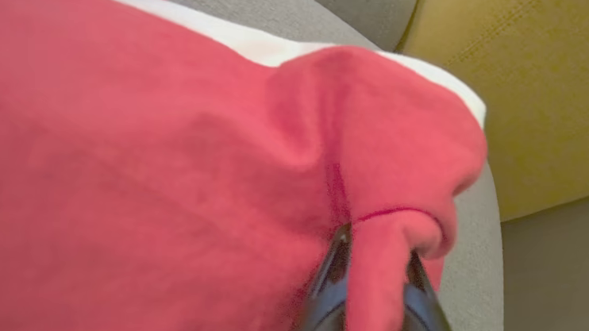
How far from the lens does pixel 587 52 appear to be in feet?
0.982

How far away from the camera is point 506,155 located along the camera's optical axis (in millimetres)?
417

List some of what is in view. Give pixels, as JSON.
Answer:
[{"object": "garment", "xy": [96, 163]}]

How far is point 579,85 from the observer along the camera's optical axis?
1.066 ft

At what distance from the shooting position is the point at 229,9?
252mm

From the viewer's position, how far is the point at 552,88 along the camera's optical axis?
1.105 ft

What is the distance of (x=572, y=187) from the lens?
0.431m

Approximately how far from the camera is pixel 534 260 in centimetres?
48.6

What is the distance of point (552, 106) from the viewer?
0.352 m

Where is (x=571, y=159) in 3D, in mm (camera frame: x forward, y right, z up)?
(397, 313, 10)

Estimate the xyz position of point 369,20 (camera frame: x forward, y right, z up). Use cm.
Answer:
(41.0, 7.8, 15.0)
